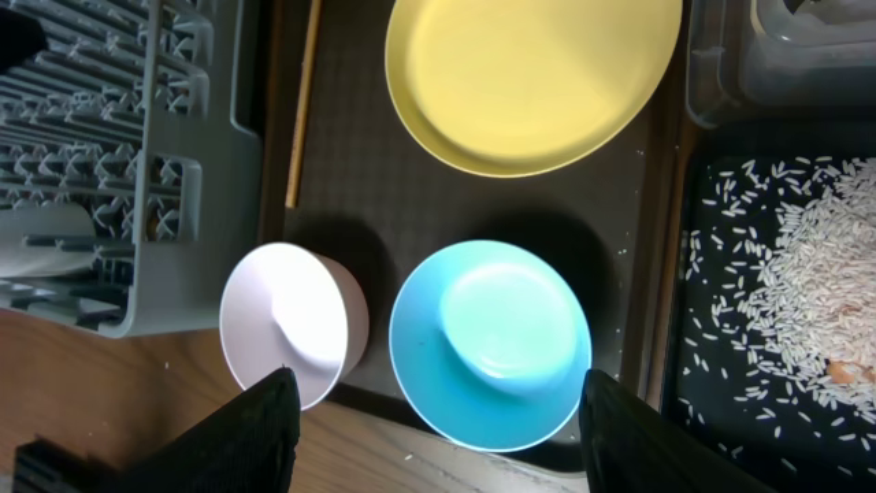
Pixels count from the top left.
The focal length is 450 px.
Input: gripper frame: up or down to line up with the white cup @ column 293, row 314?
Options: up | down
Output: down
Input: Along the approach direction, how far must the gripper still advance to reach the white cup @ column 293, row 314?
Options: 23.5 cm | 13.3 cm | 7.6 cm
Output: 23.5 cm
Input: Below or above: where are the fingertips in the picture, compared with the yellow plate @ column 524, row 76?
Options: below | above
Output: below
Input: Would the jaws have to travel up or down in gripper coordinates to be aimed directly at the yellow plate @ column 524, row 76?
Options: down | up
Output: up
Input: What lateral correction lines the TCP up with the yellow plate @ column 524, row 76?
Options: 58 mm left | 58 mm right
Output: 58 mm right
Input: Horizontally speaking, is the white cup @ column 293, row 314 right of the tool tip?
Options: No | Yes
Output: No
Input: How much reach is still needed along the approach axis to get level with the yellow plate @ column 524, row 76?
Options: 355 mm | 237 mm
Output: 237 mm
